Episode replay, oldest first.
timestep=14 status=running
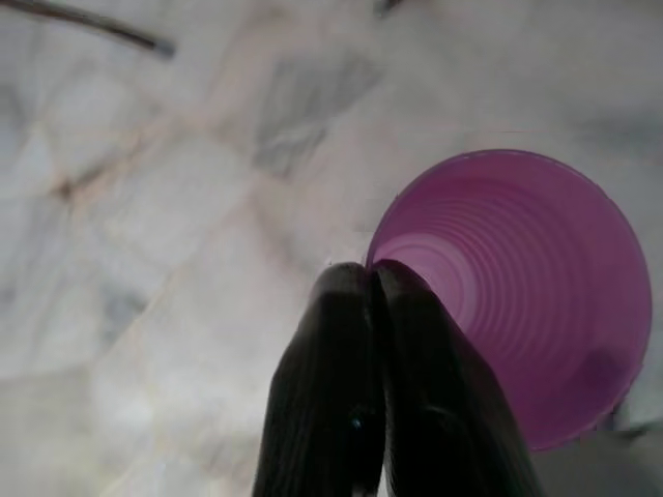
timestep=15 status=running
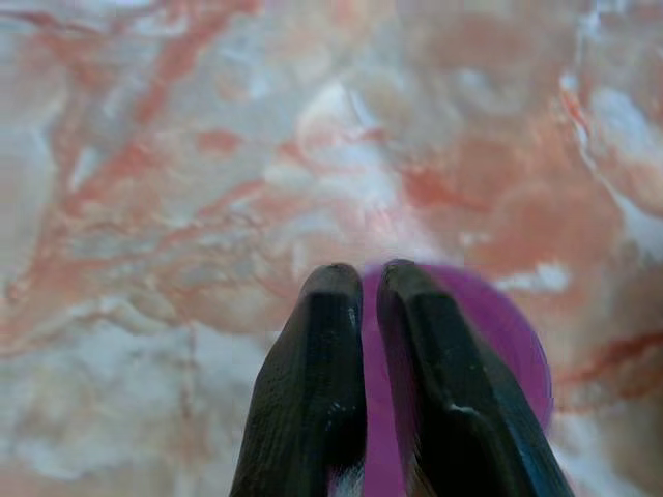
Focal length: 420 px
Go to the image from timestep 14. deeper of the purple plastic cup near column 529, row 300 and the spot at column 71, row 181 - the spot at column 71, row 181
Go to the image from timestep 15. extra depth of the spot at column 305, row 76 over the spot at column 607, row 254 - 2 in
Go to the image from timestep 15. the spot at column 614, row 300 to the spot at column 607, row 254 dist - 1 in
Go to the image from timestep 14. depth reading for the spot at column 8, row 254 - 31 in
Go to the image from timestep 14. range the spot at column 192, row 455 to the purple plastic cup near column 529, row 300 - 27 in
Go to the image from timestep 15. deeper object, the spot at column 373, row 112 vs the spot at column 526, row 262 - the spot at column 373, row 112
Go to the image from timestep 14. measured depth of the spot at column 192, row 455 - 27 in
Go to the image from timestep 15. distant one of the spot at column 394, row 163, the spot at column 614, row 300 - the spot at column 394, row 163
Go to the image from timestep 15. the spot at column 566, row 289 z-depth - 8 in
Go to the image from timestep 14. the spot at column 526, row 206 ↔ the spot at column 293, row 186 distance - 23 in
